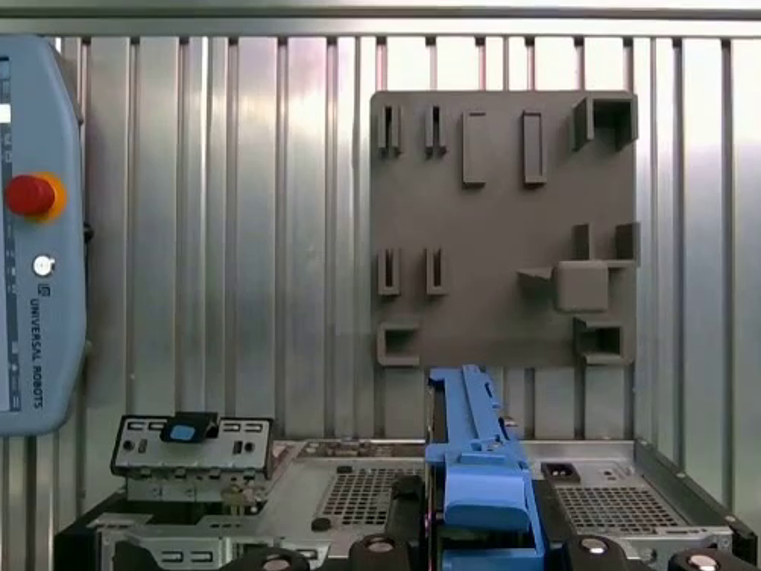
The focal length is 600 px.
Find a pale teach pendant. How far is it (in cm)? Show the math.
Pixel: (5, 246)
Edges: (20, 35), (20, 435)
Size in pixels = 435 − 35 = 400 px
Physical size ≈ 29.2 cm
Distance = focal length × physical size ÷ size in pixels = 600 × 29.2 ÷ 400 = 43.8 cm
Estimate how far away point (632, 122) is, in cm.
43.8
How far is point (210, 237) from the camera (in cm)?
47.5
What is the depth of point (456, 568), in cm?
11.4
